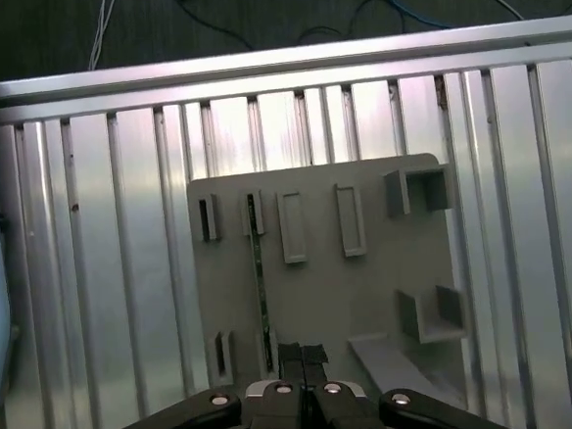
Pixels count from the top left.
Prompt: What's the distance from my viewpoint to the tray located at (375,296)?
Response: Approx. 31.3 centimeters

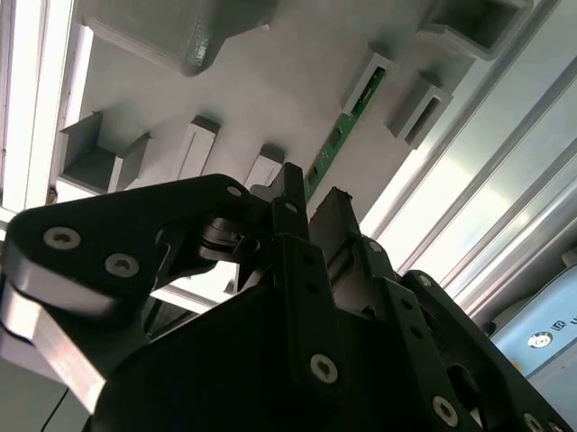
Prompt: What's the distance from my viewpoint to the ram located at (338,135)?
Response: Approx. 22.0 centimeters

